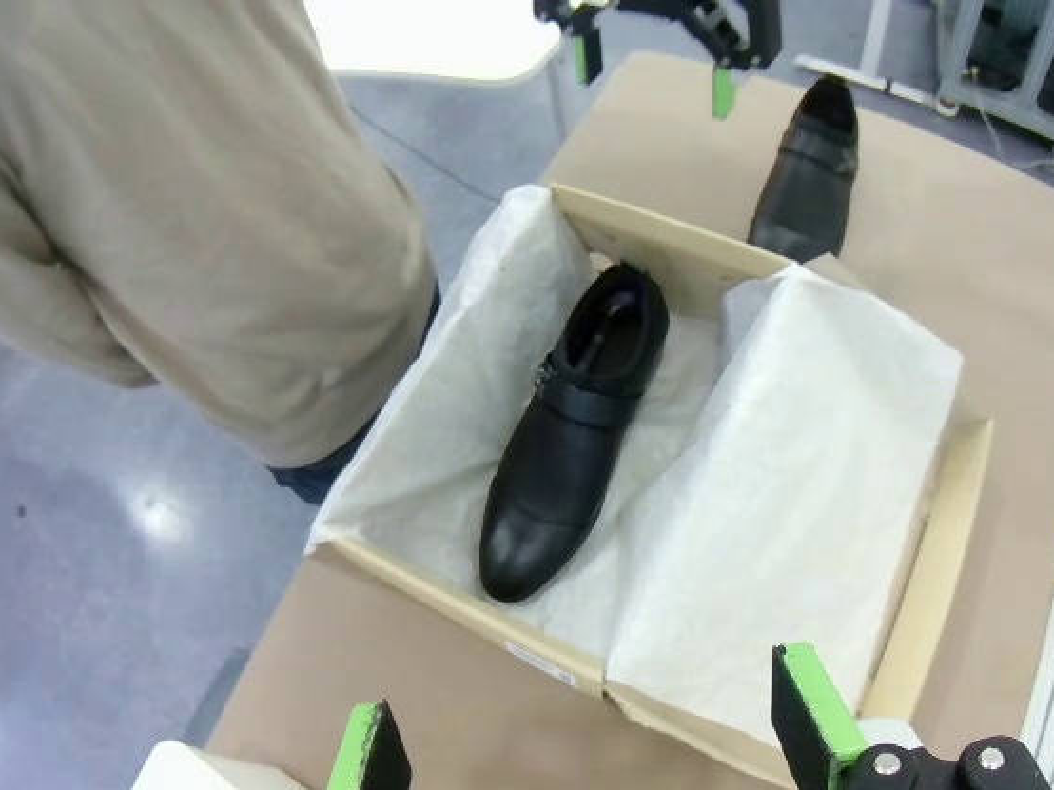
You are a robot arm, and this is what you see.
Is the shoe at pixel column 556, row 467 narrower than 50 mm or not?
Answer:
No.
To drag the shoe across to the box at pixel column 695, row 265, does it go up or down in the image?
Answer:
up
